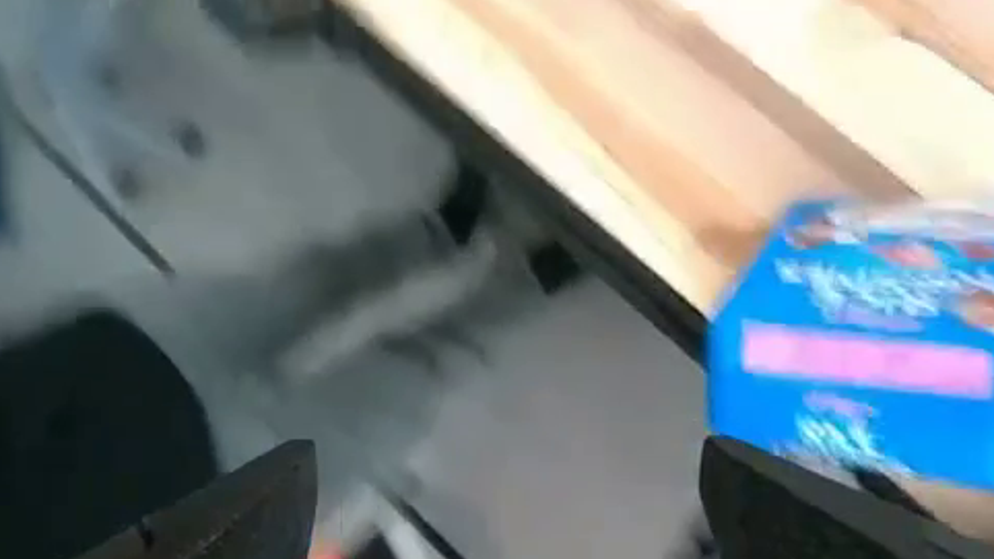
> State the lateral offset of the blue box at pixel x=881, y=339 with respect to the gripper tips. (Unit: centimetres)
9.6 cm to the right
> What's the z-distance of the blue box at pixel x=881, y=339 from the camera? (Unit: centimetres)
16.4 cm
